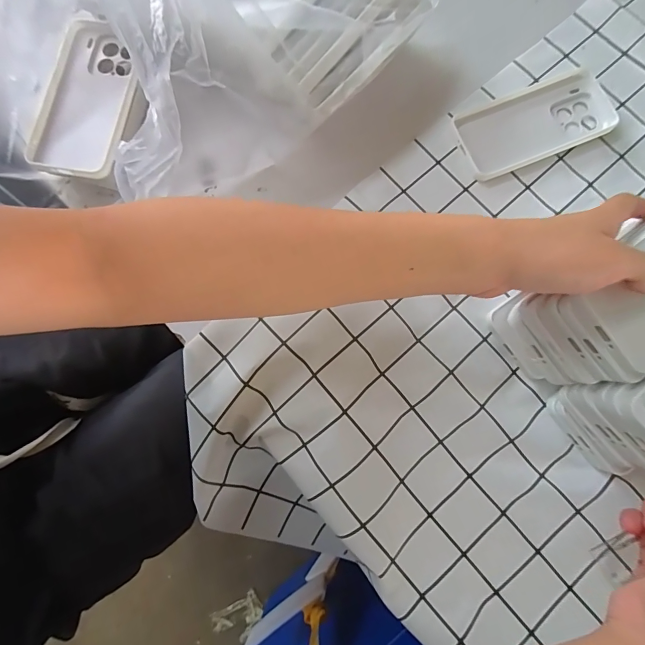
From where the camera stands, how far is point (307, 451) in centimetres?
32.2

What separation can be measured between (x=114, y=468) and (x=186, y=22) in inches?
14.71

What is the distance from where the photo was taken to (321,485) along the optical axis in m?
0.316

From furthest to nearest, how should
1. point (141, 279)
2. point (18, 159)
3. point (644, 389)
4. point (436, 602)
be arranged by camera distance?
point (18, 159) > point (436, 602) > point (644, 389) > point (141, 279)

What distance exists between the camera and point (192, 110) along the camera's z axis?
33.2cm

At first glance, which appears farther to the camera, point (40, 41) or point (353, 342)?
point (40, 41)

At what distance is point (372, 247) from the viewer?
0.228 meters

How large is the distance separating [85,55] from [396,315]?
0.389m

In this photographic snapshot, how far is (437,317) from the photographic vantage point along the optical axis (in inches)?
13.92

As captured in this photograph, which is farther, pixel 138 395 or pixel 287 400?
pixel 138 395

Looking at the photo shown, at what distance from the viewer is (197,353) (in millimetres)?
351

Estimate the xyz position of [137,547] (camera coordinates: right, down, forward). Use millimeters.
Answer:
(-184, 224, 381)

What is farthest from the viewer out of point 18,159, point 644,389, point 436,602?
point 18,159

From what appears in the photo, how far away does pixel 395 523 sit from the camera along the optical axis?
1.028 feet

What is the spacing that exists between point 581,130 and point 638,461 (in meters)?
0.319

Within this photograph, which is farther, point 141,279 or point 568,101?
point 568,101

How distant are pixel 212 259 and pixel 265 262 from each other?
0.103 ft

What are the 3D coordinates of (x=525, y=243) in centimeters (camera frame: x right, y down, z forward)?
(11.4, -4.4, 21.6)

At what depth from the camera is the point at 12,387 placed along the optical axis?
381 mm

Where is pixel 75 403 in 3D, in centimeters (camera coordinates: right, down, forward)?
(-26.9, 8.8, 41.8)

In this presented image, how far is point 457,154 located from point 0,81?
0.469 meters

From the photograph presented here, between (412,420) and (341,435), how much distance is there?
6.5 centimetres

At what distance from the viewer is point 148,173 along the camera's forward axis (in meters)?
0.284
